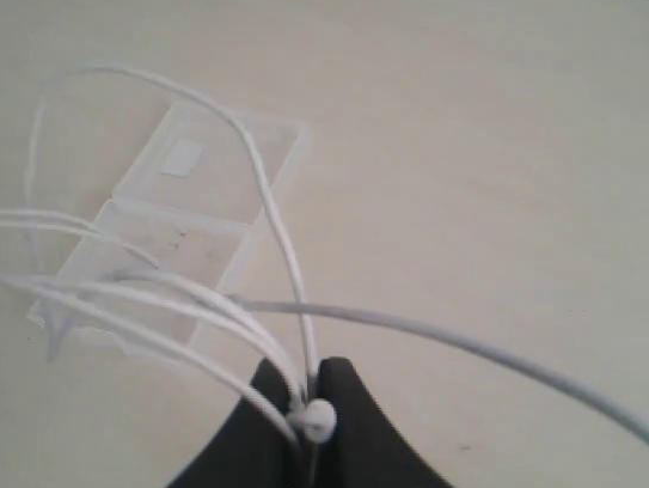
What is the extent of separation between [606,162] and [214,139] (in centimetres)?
26.2

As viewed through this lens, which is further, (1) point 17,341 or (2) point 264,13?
(2) point 264,13

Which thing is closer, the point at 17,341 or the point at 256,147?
the point at 17,341

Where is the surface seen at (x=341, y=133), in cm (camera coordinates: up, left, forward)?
(7.8, -1.2, 41.5)

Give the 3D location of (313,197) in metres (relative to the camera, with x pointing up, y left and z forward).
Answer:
(0.030, 0.007, 0.386)

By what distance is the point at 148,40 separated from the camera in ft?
1.70

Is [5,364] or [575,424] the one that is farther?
[5,364]

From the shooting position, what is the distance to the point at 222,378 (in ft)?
1.04

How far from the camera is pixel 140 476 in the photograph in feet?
0.99

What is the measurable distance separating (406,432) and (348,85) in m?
0.26

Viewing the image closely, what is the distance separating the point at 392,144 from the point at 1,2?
463mm

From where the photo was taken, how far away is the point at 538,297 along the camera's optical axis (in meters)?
0.32

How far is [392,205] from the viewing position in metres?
0.37

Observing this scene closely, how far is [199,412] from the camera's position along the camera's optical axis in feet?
1.04

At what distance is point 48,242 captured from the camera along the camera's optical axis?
0.40m

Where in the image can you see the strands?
(269, 211)

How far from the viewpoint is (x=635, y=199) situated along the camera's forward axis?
1.138ft

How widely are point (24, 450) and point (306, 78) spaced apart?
0.31m

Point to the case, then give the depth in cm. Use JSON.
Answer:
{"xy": [193, 219], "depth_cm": 39.2}
